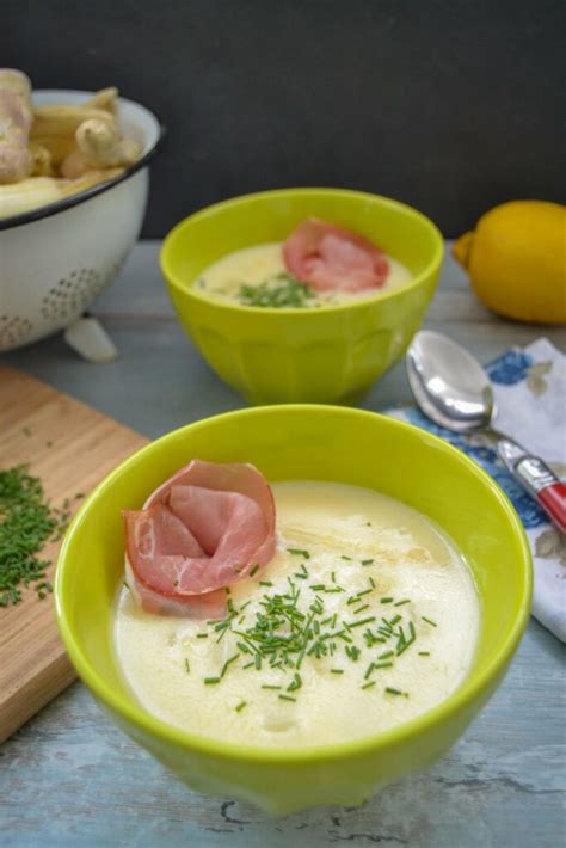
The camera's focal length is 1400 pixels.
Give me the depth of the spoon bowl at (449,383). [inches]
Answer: 21.2 in.
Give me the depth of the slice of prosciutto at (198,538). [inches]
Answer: 17.1 in.
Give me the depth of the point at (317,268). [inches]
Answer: 22.2 in.
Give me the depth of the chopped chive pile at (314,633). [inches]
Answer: 15.7 in.
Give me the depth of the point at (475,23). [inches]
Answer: 23.8 in.
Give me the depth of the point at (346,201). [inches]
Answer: 23.4 in.
